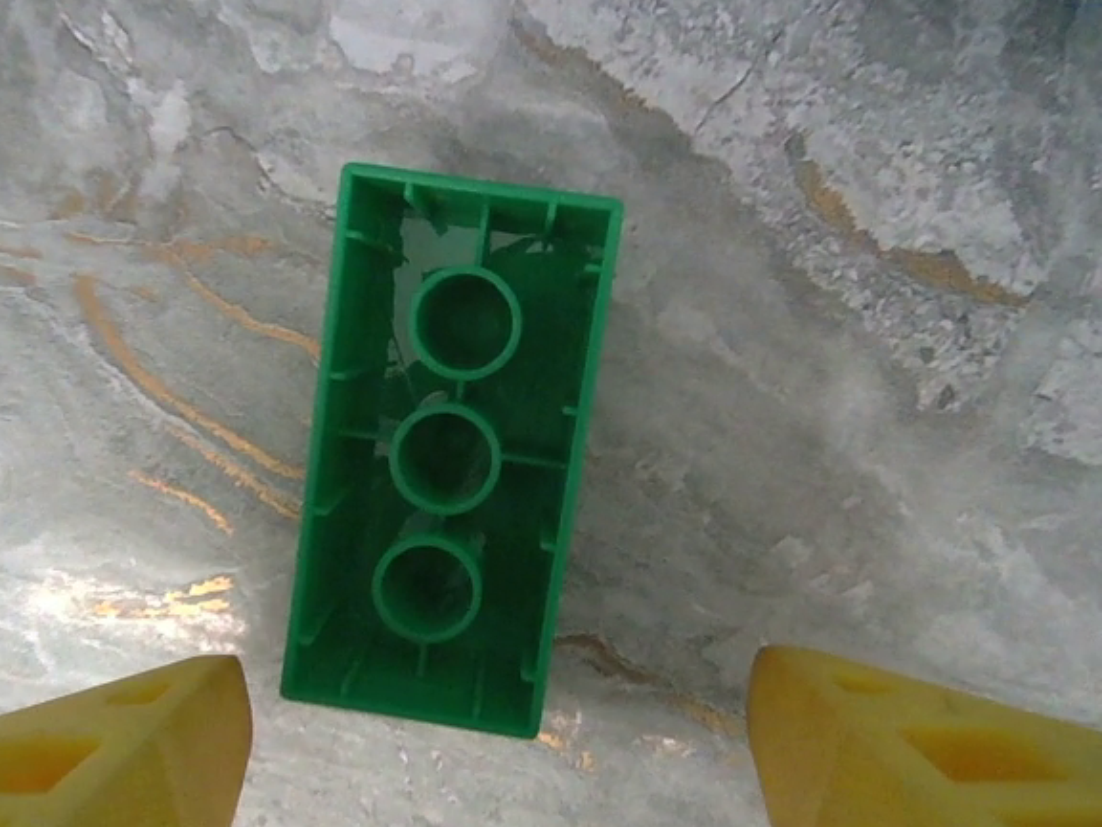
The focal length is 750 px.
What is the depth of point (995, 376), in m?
0.104
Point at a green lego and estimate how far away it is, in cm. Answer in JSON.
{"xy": [465, 410], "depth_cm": 8.7}
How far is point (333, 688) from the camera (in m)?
0.091
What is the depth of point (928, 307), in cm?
10.4
